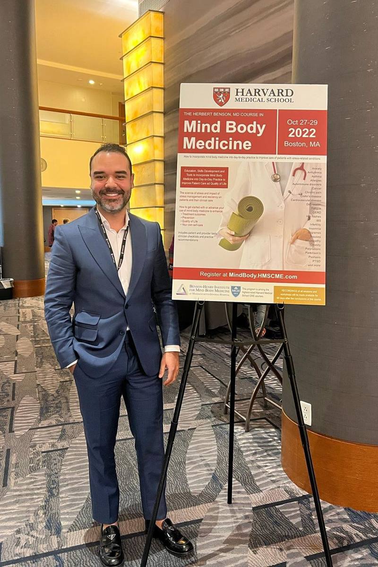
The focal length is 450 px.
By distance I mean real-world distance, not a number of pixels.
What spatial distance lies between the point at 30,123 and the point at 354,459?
7843mm

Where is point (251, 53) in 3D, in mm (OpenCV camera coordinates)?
(792, -2909, 5691)

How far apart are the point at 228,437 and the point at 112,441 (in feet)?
4.16

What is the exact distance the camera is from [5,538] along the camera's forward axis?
2029mm

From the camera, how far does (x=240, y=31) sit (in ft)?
19.4

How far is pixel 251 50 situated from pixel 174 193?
269 centimetres

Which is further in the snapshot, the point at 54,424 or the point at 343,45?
the point at 54,424

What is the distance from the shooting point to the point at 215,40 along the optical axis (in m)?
6.48

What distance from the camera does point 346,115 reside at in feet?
6.88

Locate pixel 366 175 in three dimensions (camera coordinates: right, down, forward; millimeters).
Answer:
(821, -498, 2076)

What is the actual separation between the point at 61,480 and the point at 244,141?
2032 mm

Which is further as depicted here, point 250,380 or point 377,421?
point 250,380

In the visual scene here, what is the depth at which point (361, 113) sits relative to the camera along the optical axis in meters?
2.06

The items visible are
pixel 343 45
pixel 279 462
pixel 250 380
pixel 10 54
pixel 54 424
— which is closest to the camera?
pixel 343 45

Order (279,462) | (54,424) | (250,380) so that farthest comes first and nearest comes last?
(250,380)
(54,424)
(279,462)

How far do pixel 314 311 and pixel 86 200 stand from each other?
20.7 metres

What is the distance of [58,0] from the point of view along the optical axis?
33.0 ft

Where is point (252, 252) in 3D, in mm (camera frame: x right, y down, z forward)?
(241, -119, 1706)

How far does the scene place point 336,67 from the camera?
2.09 m

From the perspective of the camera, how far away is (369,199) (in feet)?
6.83

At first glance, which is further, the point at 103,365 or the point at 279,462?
the point at 279,462

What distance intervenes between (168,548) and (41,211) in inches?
303

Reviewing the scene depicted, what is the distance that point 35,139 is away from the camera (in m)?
8.23
